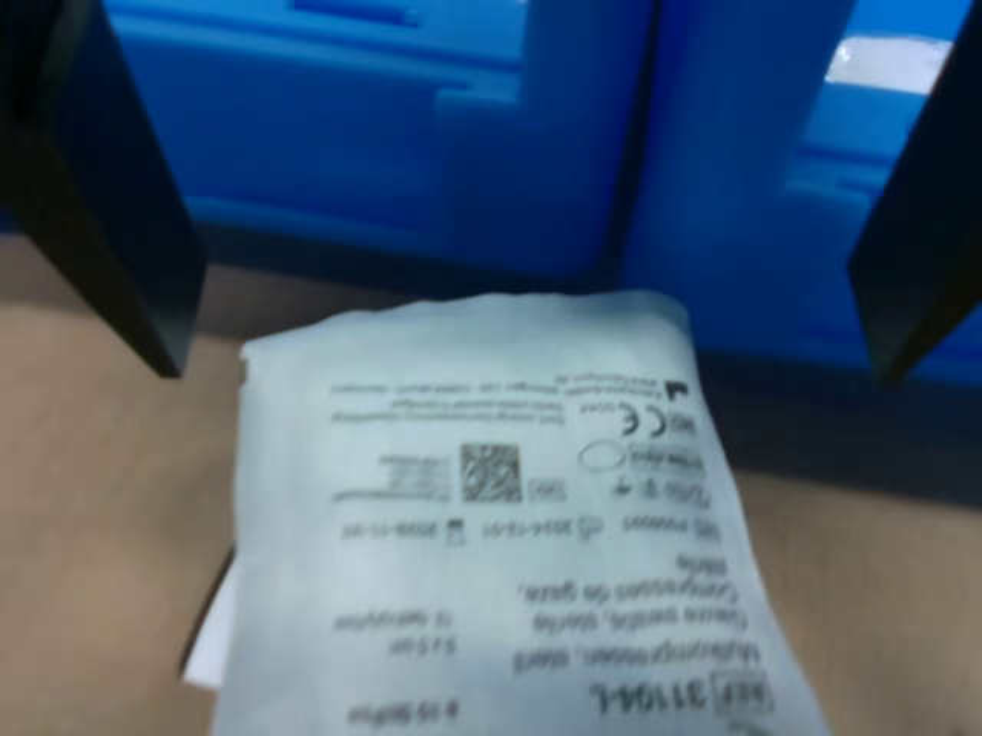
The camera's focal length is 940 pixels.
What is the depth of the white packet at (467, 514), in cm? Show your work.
Actual size ≈ 6.8 cm
Endpoints: (237, 514), (741, 514)
Size in the image = 741 − 237 = 504 px
Distance = focal length × actual size / size in the image = 940 × 6.8 / 504 = 12.7 cm
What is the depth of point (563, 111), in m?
0.14
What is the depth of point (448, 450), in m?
0.13
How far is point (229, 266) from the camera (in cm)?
19.3
